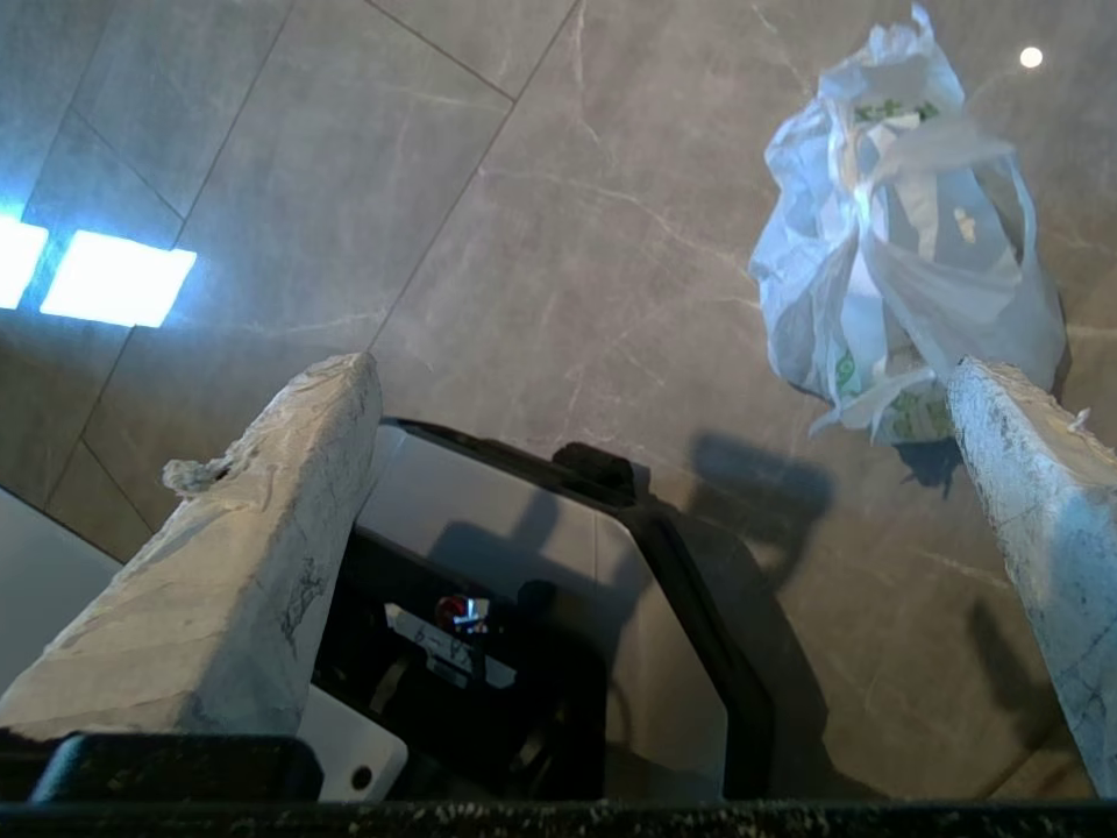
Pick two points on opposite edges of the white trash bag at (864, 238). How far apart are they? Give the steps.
True size ≈ 19.4 cm
Endpoints: (750, 268), (1029, 196)
Apparent size = √((1029 - 750)² + (268 - 196)²) = 288 px
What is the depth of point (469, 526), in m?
0.608
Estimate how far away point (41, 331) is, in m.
1.316
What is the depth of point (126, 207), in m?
1.219
